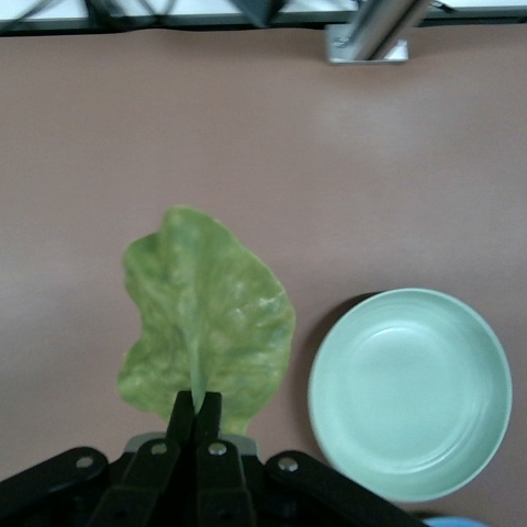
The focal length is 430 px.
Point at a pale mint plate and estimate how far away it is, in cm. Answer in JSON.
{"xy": [411, 394], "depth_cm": 41.4}
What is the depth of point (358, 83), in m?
0.435
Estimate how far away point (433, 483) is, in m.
0.396
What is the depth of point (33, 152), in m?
0.402
